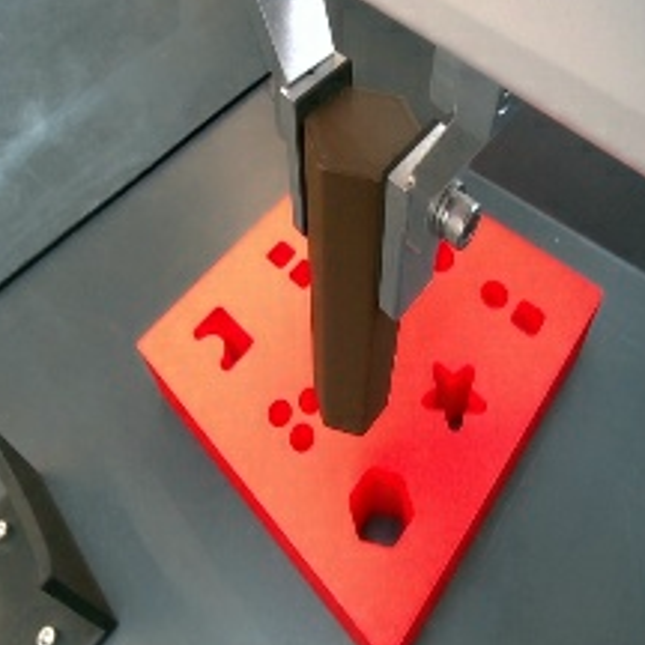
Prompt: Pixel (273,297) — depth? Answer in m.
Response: approx. 0.337m

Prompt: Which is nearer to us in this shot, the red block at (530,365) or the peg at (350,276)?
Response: the peg

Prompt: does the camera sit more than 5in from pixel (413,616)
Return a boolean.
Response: true

